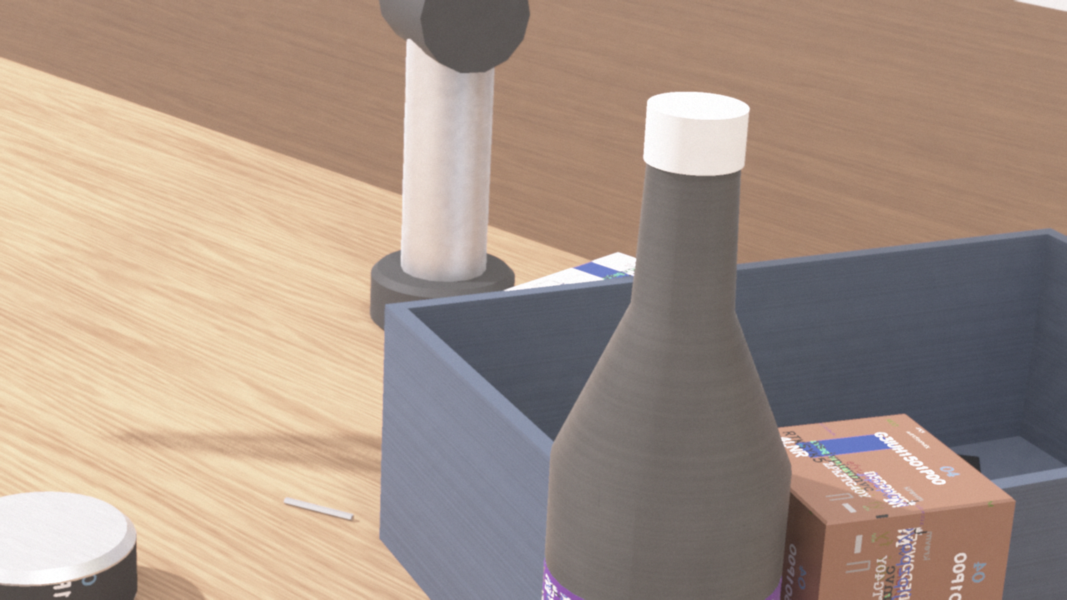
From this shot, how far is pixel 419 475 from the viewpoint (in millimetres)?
948

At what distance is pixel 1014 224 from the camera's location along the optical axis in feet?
12.839

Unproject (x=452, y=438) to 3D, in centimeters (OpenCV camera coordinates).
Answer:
(-3.5, 6.0, 90.7)

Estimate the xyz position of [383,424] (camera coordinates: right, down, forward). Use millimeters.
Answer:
(-71, 58, 985)

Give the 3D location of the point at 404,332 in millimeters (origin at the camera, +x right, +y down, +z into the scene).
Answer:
(-58, 15, 946)

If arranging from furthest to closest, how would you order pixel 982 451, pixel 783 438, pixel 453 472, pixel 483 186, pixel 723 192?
1. pixel 483 186
2. pixel 982 451
3. pixel 453 472
4. pixel 783 438
5. pixel 723 192

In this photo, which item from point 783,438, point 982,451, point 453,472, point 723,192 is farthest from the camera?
point 982,451

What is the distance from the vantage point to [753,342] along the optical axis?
1053mm

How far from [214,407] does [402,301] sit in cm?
14.6

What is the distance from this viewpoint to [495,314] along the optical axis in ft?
3.226

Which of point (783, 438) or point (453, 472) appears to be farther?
point (453, 472)

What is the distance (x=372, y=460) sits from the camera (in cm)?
109.0

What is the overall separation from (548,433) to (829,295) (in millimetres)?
163

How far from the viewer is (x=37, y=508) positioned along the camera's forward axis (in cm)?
94.2

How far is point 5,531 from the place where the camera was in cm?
92.0

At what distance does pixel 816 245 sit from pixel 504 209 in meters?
0.571

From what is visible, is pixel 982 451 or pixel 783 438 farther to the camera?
pixel 982 451

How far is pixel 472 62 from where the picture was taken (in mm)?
1192

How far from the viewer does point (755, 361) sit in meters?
1.058

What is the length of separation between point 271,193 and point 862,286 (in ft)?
1.854

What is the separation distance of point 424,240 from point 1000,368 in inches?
13.47

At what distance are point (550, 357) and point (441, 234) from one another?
0.819 feet

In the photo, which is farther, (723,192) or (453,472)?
(453,472)
